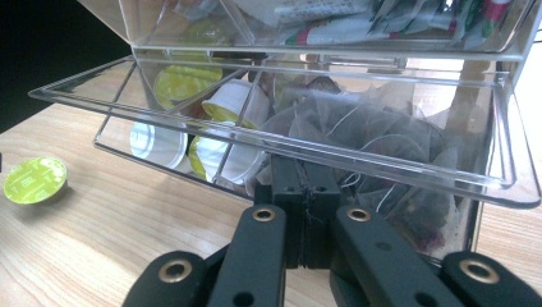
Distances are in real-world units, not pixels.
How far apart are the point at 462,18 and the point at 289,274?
6.99 inches

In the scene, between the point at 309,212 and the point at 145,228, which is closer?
the point at 309,212

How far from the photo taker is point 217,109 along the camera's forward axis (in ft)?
0.663

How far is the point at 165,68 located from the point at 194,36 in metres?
0.049

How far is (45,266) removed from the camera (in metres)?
0.239

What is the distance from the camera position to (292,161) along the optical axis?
0.346 ft

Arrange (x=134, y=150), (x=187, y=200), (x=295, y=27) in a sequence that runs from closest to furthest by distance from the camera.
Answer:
(x=295, y=27) → (x=134, y=150) → (x=187, y=200)

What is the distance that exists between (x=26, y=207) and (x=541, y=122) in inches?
20.77

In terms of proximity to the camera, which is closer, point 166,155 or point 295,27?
point 295,27

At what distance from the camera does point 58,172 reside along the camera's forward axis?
0.289 meters

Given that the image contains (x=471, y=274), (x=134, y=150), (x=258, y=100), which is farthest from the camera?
(x=134, y=150)

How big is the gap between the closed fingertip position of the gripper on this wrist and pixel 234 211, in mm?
147

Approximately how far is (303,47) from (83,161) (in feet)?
1.071

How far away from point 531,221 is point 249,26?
230 millimetres

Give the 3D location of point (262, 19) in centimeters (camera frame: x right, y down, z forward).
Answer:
(-0.4, -7.6, 15.9)

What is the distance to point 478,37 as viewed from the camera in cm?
11.6

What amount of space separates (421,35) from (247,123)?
11.4 centimetres

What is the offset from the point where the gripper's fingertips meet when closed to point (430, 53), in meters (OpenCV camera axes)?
(0.065, -0.053, 0.015)

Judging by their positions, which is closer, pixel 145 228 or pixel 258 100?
pixel 258 100

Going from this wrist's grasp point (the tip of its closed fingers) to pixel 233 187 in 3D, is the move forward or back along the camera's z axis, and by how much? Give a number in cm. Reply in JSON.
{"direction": "forward", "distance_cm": 5.2}

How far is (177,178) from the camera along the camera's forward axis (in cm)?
29.3

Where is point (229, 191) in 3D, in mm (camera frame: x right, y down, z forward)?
(-24, 22, 162)

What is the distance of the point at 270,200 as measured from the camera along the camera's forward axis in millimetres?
86

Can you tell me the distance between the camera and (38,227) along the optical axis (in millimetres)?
277

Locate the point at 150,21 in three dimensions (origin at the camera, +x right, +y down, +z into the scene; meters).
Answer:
(-0.093, -0.102, 0.213)

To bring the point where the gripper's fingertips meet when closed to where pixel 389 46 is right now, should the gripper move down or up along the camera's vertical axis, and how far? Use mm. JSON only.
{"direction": "up", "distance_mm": 59}

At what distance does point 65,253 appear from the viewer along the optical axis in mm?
245
